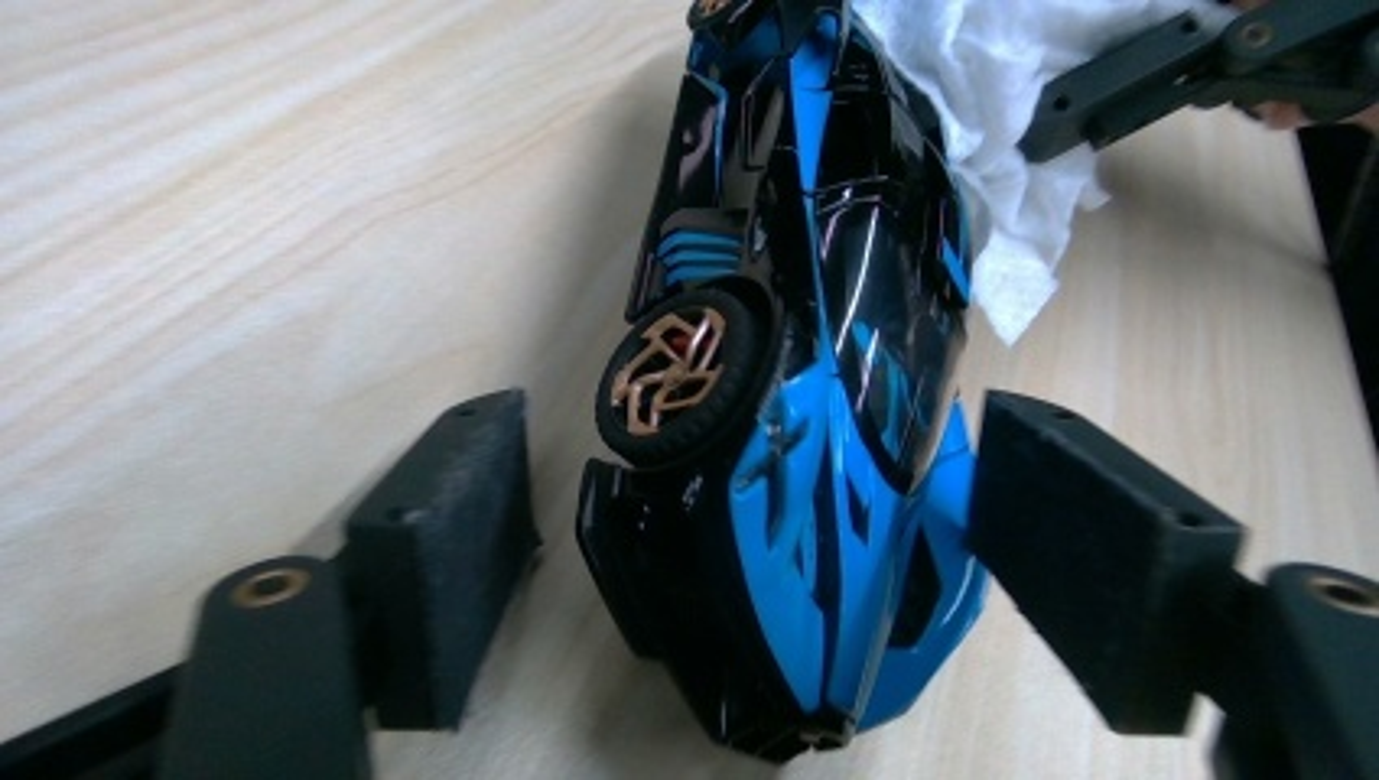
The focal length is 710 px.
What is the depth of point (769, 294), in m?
0.074
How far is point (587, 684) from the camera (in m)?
0.099
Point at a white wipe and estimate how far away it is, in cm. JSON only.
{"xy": [980, 50], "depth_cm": 13.2}
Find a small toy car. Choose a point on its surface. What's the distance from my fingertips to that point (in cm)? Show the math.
Where the fingertips would meet: pixel (749, 437), depth ≈ 11.4 cm
Small toy car: pixel (791, 576), depth ≈ 6.8 cm
Ahead = object depth - fingertip depth = 6.8 - 11.4 = -4.6 cm
Right of the fingertips ≈ 0.0 cm
Down from the fingertips ≈ 1.0 cm
Distance = √(ahead² + right² + down²) = √((-4.6)² + 0.0² + 1.0²) = 4.7 cm
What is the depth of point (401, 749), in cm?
7.9
